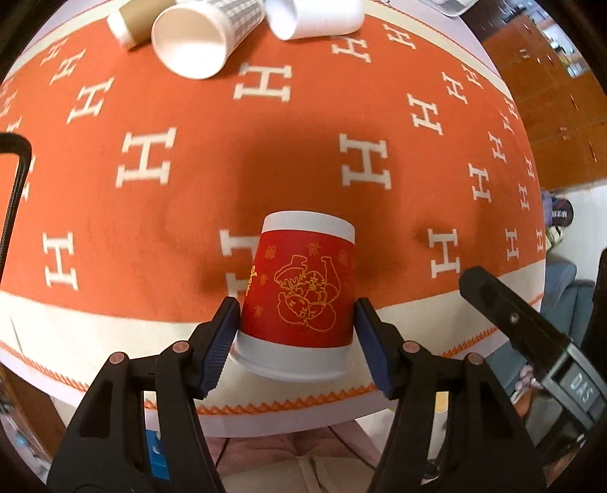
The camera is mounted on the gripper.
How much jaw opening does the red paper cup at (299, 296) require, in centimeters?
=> about 5.4 centimeters
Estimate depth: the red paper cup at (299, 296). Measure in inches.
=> about 3.9 inches
